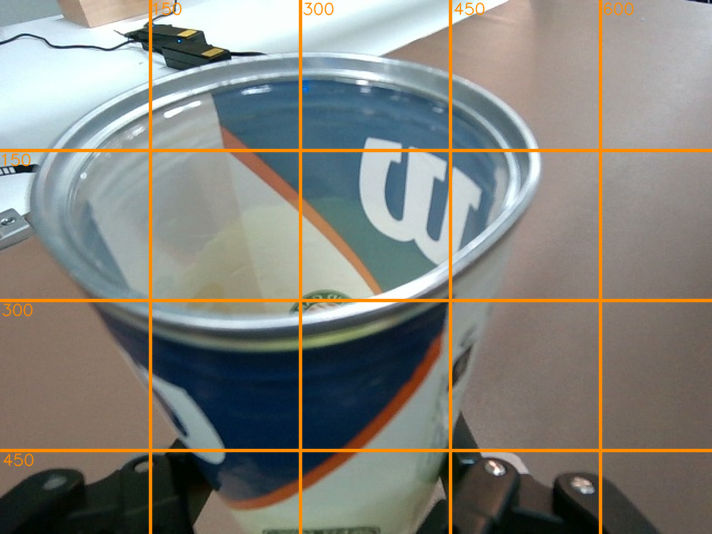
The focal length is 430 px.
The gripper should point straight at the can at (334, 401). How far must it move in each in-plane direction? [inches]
0.2 inches to the right, 1.9 inches up
